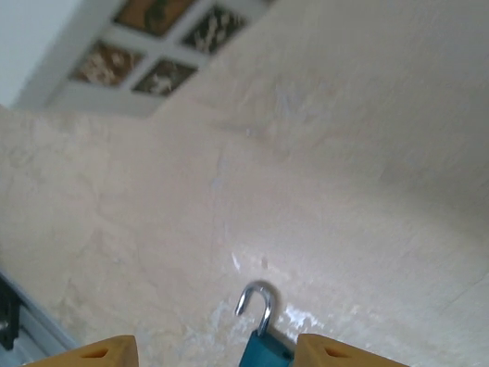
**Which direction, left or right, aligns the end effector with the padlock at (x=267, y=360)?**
right

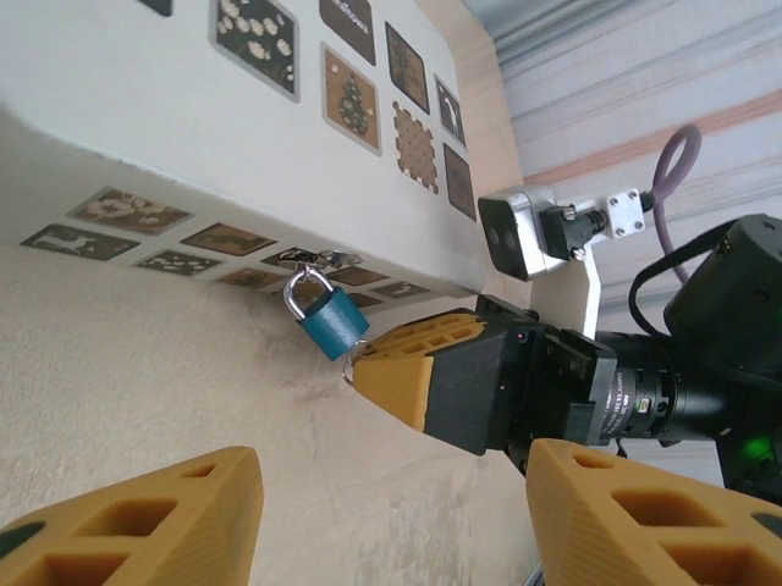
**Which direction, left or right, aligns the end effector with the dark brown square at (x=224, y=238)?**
left

